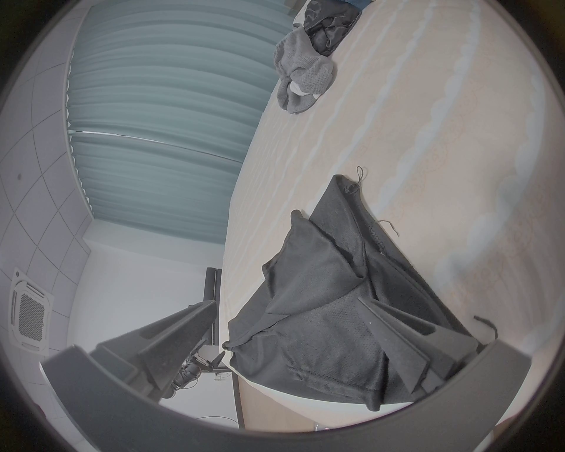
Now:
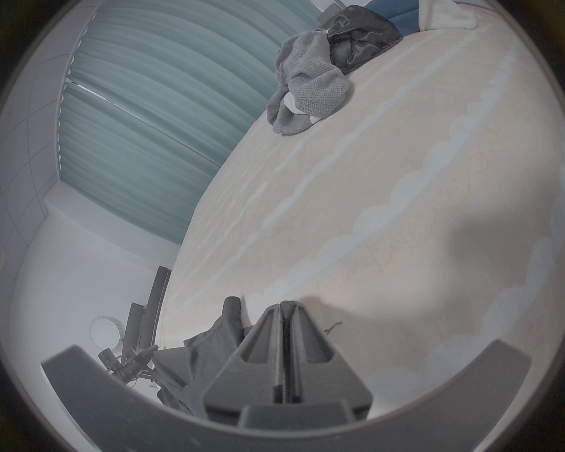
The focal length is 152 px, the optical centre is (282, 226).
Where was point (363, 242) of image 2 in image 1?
[357, 142]
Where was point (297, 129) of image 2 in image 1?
[306, 105]
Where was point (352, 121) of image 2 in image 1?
[340, 90]
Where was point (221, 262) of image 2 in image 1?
[277, 209]
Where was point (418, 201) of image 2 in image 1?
[375, 115]
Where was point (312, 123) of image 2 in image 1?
[315, 99]
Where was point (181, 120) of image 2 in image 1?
[195, 131]
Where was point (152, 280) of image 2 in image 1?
[204, 281]
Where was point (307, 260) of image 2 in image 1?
[334, 165]
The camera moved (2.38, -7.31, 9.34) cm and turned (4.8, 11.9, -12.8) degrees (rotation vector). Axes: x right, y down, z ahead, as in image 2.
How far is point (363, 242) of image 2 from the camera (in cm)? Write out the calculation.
Same point in image 1: (357, 142)
Lens distortion: too large to triangulate
Depth by eye ~ 8.0 cm
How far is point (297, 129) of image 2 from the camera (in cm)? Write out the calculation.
Same point in image 1: (306, 105)
Lens distortion: too large to triangulate
Depth by eye ~ 20.9 cm
